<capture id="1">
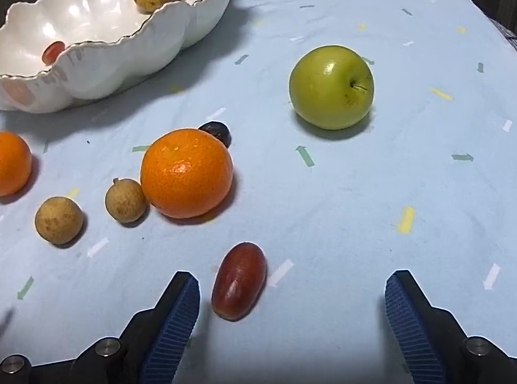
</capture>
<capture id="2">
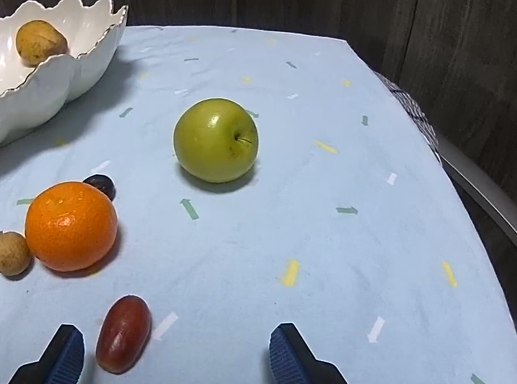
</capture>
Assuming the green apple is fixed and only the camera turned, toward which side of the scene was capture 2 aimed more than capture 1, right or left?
right

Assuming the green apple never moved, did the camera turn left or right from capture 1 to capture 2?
right

